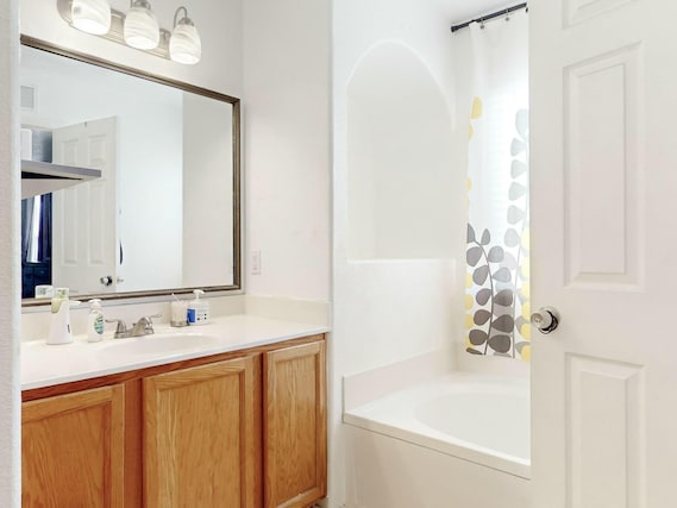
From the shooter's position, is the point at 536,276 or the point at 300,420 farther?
the point at 300,420

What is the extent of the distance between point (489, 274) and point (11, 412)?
92.7 inches

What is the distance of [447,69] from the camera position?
9.02 ft

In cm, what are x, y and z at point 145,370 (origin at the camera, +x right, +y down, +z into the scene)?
(-59, 36, 149)

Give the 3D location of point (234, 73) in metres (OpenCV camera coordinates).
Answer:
(-0.52, -0.90, 2.40)

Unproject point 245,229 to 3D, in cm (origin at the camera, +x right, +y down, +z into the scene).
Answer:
(-47, -13, 242)

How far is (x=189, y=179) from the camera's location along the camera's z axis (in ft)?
7.46

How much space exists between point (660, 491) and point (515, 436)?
1255 mm

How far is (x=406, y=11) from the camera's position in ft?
8.07

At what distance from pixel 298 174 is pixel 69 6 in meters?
1.07

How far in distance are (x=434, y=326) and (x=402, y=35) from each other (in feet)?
5.14

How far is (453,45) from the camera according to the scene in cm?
280

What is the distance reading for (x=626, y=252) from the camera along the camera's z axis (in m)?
1.20

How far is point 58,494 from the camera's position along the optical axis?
130 centimetres

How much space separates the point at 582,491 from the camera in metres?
1.28

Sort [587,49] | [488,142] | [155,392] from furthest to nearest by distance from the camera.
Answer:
[488,142], [155,392], [587,49]

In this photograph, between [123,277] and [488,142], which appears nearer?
[123,277]

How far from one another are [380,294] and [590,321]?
1.16 metres

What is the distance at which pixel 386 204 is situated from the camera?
10.0 ft

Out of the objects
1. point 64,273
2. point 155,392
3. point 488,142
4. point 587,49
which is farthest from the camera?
point 488,142

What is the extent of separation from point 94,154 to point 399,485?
6.00 ft

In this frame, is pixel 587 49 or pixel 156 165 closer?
pixel 587 49

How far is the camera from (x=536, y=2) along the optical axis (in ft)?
4.54
